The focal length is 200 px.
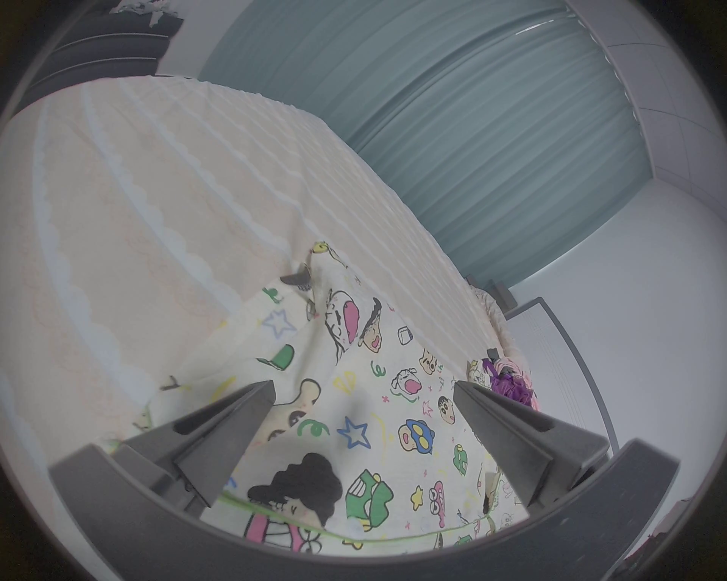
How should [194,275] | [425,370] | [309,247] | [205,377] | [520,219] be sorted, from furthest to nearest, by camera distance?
[520,219]
[425,370]
[309,247]
[194,275]
[205,377]

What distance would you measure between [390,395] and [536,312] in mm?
1793

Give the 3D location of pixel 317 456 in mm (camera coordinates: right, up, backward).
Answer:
(-27, -102, -97)

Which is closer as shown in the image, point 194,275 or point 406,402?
point 194,275

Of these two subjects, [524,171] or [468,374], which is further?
[524,171]

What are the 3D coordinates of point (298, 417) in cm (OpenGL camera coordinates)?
(-4.0, -7.9, -10.6)

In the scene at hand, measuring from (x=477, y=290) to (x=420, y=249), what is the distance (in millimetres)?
971

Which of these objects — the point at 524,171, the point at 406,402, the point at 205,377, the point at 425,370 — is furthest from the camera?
the point at 524,171

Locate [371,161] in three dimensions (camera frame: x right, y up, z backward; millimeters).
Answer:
(60, 863, -1170)

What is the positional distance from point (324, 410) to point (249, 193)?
0.226m

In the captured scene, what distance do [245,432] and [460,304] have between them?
76.5 centimetres

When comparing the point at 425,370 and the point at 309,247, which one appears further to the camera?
the point at 425,370

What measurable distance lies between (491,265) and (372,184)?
1366mm

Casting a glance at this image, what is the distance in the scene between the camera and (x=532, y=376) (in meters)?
1.020

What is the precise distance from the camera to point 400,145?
1.082 m

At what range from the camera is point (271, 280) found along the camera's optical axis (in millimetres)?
156

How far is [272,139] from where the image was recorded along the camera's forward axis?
1.007 feet

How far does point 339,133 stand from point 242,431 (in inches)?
59.45

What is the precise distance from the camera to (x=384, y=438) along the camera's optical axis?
0.141 m

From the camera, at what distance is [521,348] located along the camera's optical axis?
119.0cm

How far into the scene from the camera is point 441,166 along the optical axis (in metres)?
1.119

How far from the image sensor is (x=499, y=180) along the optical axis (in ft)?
3.545

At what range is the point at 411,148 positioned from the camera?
1.082 metres
